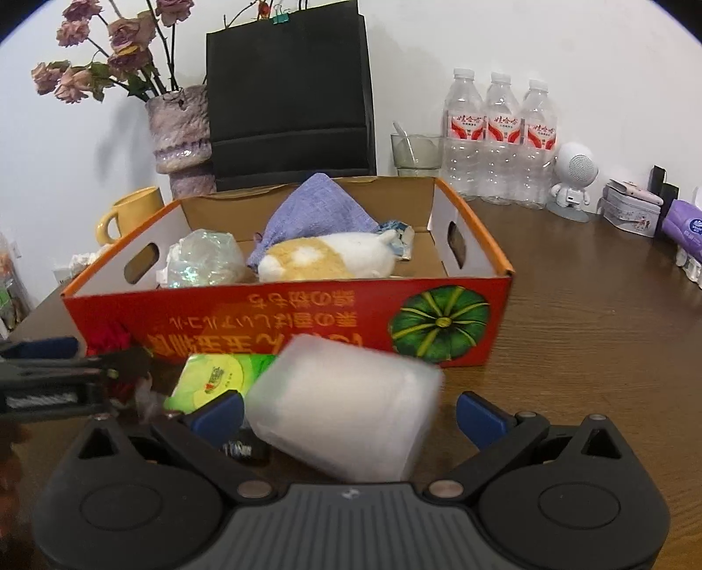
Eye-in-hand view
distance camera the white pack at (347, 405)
Estimated at 138 millimeters.
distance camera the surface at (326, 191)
Estimated at 326 millimeters.
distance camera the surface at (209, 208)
Estimated at 373 millimeters.
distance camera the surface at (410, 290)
Estimated at 169 millimeters.
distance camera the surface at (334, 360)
Estimated at 164 millimeters.
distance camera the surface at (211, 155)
Estimated at 482 millimeters.
